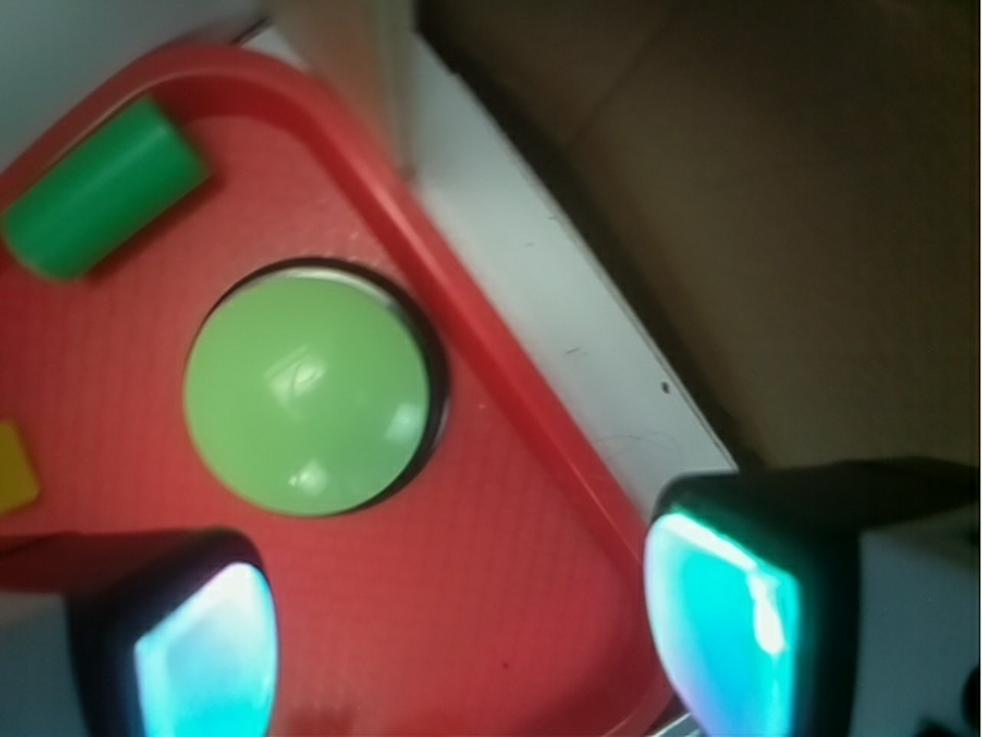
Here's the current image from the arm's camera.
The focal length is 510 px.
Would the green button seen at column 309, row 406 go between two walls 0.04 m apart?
No
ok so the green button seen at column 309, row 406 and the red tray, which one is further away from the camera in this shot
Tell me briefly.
The red tray, it's more distant.
